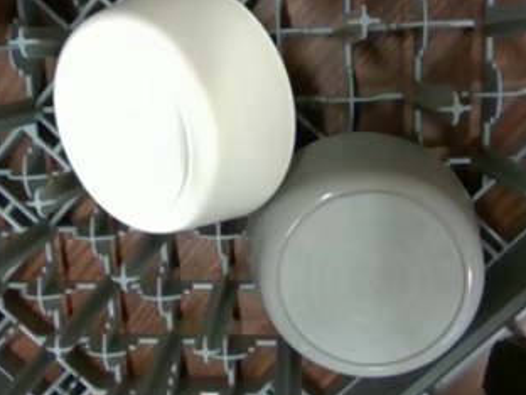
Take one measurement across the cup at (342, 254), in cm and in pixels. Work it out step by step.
True size ≈ 10.3 cm
Edge pixels: (250, 254), (481, 254)
Size in the image = 481 - 250 = 231 px
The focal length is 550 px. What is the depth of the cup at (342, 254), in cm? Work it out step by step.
Depth = focal length * true size / size in the image = 550 * 10.3 / 231 = 24.5 cm
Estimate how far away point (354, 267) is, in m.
0.242
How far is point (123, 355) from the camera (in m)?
0.353
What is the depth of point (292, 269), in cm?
24.6
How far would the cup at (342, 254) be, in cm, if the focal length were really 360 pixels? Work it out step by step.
Depth = focal length * true size / size in the image = 360 * 10.3 / 231 = 16.1 cm
